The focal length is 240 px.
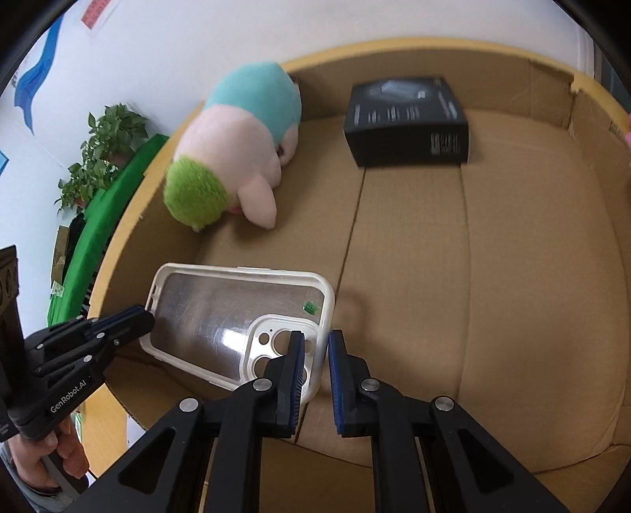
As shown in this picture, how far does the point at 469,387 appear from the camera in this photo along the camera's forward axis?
0.353 ft

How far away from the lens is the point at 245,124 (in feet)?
0.530

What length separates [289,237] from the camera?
0.199m

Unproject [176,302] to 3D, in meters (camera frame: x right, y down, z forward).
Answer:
(-0.109, 0.021, 0.168)

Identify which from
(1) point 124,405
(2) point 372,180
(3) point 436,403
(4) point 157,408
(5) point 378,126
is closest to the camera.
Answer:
(3) point 436,403

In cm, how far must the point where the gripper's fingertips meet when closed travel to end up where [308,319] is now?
1.5

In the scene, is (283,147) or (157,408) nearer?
(157,408)

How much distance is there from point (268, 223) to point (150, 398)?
169 millimetres

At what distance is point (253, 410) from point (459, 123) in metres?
0.204

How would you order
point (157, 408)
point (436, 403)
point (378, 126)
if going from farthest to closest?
1. point (378, 126)
2. point (157, 408)
3. point (436, 403)

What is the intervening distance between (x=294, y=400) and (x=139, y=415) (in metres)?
0.110

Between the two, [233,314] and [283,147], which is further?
[283,147]

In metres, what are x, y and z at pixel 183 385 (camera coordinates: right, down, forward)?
(-0.120, 0.101, 0.183)

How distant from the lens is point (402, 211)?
16.8 centimetres

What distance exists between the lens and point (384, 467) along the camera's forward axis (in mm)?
44

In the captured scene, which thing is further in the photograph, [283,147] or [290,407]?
[283,147]

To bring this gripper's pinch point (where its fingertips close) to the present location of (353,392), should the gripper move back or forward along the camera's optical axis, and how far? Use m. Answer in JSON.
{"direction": "back", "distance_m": 0.054}

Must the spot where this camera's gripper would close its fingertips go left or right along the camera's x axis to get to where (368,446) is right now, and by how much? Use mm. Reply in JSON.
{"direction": "right", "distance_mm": 31}

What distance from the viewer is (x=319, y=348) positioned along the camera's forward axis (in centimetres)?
12.2

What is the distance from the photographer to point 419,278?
0.477ft

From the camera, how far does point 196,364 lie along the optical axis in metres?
0.145

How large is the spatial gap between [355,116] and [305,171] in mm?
77

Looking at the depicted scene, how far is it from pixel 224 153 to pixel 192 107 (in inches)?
35.32

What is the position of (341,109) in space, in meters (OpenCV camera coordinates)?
(0.031, -0.198, 0.239)

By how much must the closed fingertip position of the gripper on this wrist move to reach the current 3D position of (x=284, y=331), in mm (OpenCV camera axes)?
(-19, -5, 7)

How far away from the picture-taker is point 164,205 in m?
0.200

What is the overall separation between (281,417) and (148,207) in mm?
219
